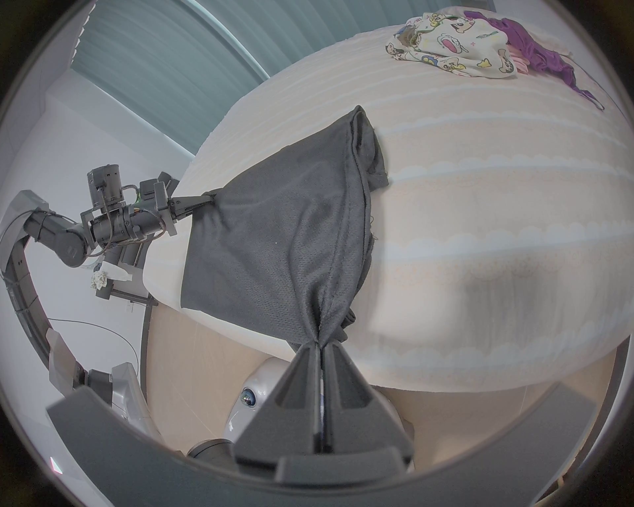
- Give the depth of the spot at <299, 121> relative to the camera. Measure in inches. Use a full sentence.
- The spot at <299, 121> has a depth from the camera of 10.7 inches.
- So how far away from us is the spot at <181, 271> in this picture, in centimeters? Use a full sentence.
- In this image, the depth of the spot at <181, 271> is roughly 30.7 centimeters.
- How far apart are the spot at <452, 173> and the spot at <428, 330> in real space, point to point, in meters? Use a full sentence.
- The distance separating the spot at <452, 173> and the spot at <428, 330> is roughly 0.129 meters.
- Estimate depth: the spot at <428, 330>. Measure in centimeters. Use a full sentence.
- The distance between the lens and the spot at <428, 330> is 9.2 centimeters.
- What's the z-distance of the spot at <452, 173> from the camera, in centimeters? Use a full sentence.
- The spot at <452, 173> appears at a camera distance of 11.5 centimeters.
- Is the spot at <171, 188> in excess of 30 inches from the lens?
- Yes.
